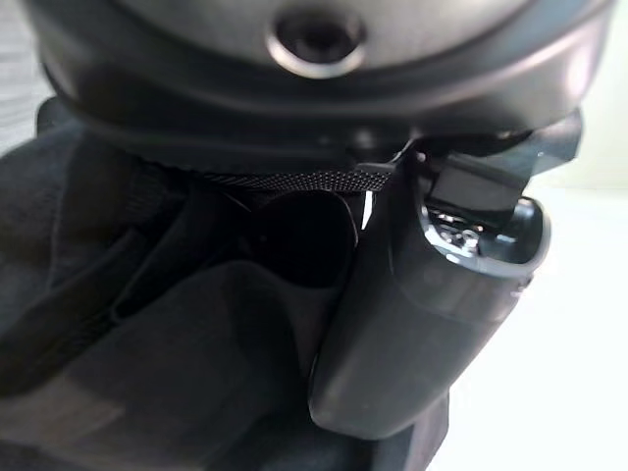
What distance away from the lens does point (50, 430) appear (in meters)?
0.072

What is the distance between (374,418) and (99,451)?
7.2cm

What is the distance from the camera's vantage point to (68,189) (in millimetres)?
70

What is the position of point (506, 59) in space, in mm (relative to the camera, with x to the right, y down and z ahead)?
(25, -26, 42)

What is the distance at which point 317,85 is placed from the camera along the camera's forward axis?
46 mm

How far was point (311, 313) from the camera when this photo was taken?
0.242 feet

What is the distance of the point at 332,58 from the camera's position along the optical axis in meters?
0.044

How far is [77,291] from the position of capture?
7.2 cm

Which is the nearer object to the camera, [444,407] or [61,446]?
[61,446]

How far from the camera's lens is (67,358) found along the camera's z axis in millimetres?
72

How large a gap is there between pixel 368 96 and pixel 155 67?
0.106 ft

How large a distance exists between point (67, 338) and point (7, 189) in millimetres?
41

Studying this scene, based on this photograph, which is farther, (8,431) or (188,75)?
(8,431)

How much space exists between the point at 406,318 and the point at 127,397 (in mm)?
73

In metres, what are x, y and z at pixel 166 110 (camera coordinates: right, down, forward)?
(-0.027, -0.023, 0.050)

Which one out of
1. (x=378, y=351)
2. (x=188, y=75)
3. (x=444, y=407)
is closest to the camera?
(x=188, y=75)

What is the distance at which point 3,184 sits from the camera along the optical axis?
0.075 metres

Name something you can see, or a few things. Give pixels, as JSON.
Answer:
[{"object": "dark cloth", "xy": [146, 363]}]
